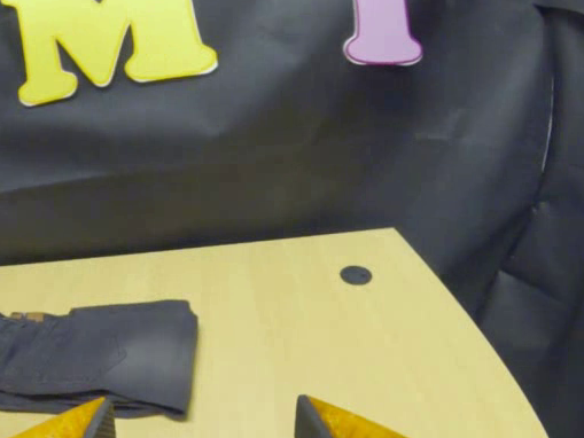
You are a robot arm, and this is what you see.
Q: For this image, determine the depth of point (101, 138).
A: It's about 59.6 cm away.
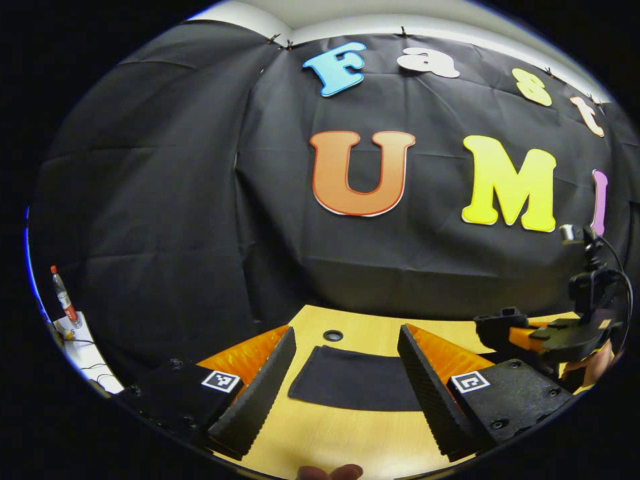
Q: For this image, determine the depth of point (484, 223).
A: It's about 48.2 cm away.
